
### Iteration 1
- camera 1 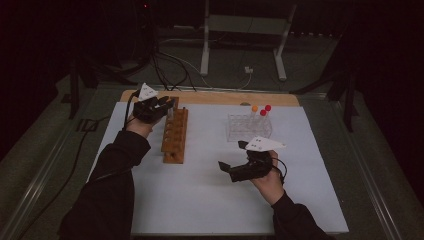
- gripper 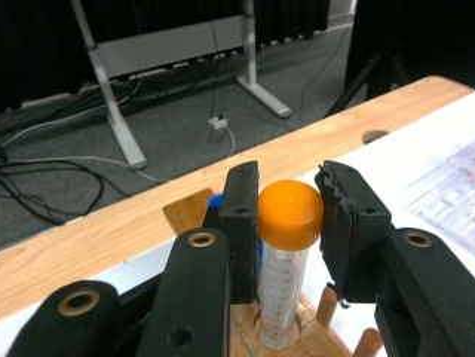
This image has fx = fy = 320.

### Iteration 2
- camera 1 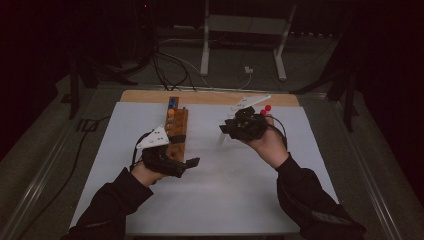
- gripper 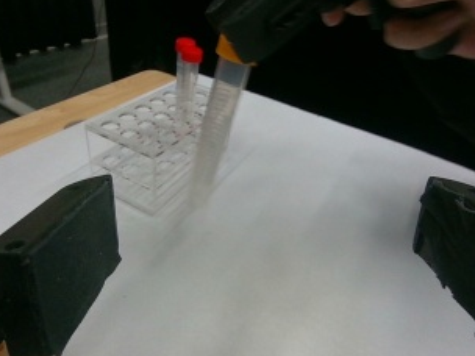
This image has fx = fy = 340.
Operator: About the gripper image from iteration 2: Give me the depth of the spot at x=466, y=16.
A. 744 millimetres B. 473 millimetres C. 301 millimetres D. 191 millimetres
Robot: D
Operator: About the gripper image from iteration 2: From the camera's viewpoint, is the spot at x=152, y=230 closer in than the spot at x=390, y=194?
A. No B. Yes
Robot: B
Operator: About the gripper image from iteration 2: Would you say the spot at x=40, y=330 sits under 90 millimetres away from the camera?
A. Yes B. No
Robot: A
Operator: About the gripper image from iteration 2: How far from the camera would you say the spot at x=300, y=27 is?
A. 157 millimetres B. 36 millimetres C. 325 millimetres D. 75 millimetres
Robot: A
